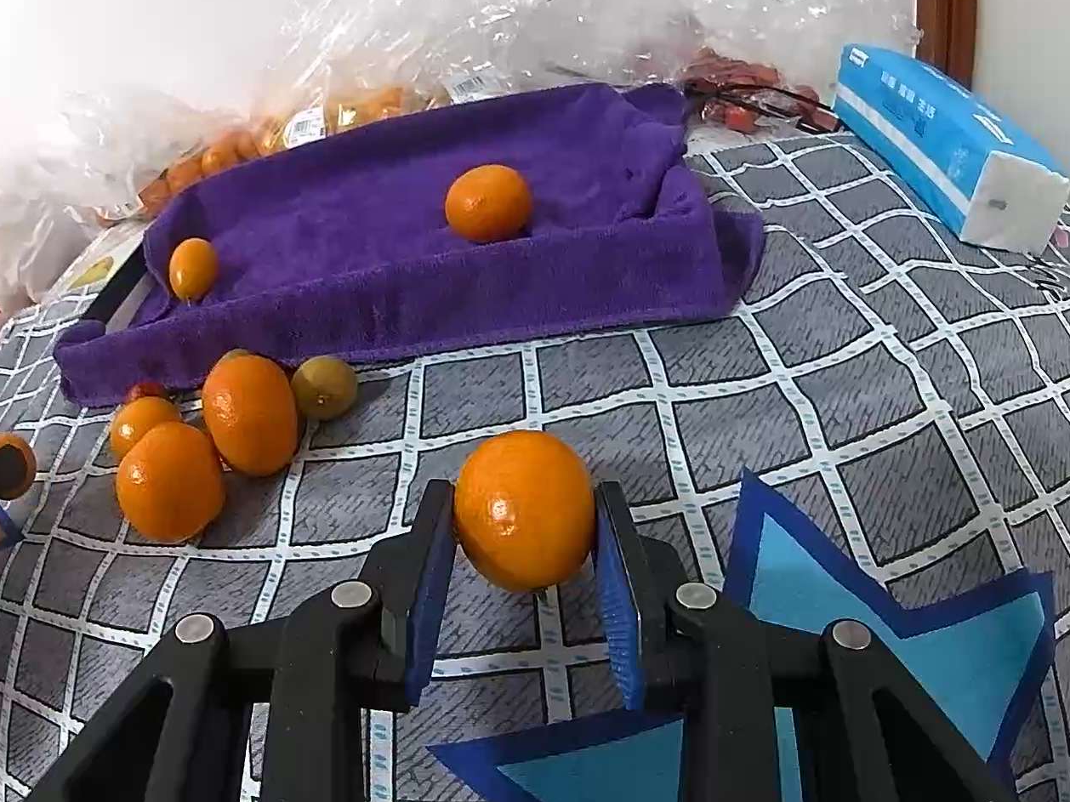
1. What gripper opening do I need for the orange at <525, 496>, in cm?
2.9 centimetres
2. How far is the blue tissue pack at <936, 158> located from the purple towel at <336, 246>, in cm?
32.7 centimetres
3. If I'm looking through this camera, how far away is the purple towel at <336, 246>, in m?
0.271 metres
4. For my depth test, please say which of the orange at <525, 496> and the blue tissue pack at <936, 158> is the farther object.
the blue tissue pack
